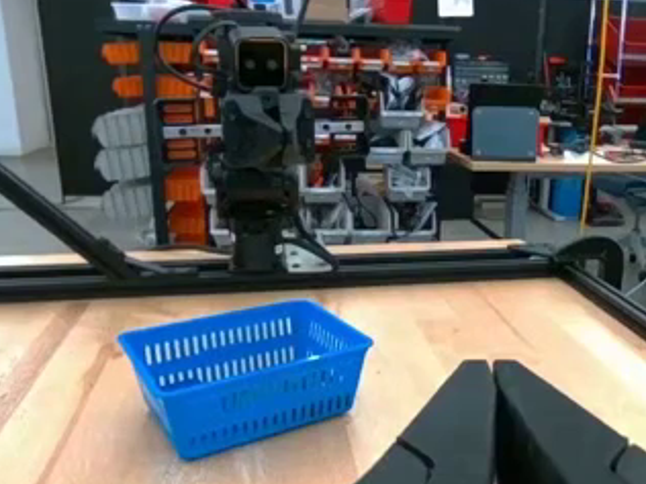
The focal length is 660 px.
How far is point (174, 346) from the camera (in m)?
0.50
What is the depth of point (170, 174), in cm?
240.4
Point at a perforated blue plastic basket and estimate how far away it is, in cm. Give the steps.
Position in the image: (227, 384)
Edges: (146, 397), (365, 356)
Apparent size = √((365 − 146)² + (397 − 356)²) = 223 px
Real size ≈ 14.5 cm
Depth = focal length × real size ÷ apparent size = 660 × 14.5 ÷ 223 = 42.9 cm
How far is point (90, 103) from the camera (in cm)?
334.7
